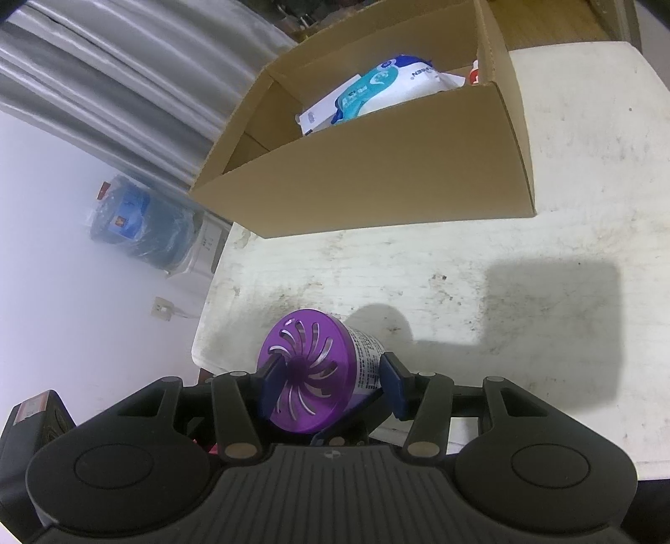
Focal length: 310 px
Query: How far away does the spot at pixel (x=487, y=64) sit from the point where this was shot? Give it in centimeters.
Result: 10.4 centimeters
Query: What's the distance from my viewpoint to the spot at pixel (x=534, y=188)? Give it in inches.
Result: 7.0 inches
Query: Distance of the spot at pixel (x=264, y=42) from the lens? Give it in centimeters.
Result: 57.7 centimeters
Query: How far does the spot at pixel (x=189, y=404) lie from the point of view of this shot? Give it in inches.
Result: 3.0 inches
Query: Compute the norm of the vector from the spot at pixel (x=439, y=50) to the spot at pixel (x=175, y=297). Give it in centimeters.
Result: 127.3 centimeters
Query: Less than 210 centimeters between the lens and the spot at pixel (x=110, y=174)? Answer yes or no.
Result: Yes
